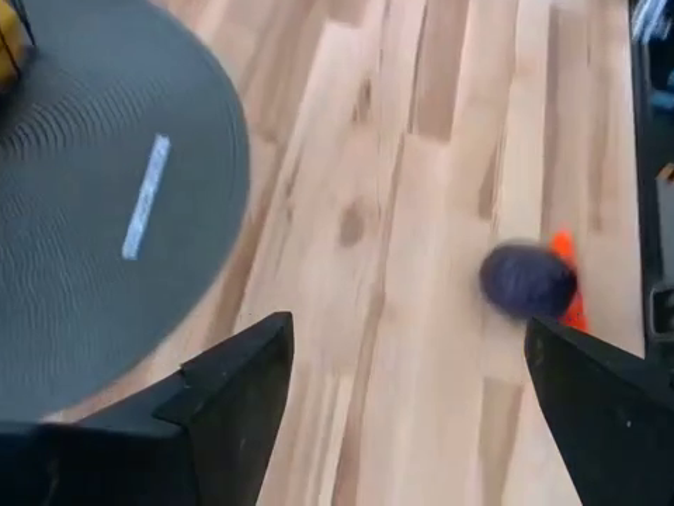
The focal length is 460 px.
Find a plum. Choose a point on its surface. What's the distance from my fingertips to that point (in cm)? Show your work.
Where the fingertips would meet: at (420, 337), depth ≈ 11.0 cm
Plum: at (530, 279), depth ≈ 30.2 cm
Forward = object depth - fingertip depth = 30.2 - 11.0 = 19.2 cm
Right of the fingertips ≈ 9.1 cm
Down from the fingertips ≈ -0.5 cm
Straight-line distance = √(forward² + right² + down²) = √(19.2² + 9.1² + (-0.5)²) = 21.3 cm
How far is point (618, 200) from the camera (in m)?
0.401
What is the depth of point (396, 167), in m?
0.373
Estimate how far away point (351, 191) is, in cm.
35.8
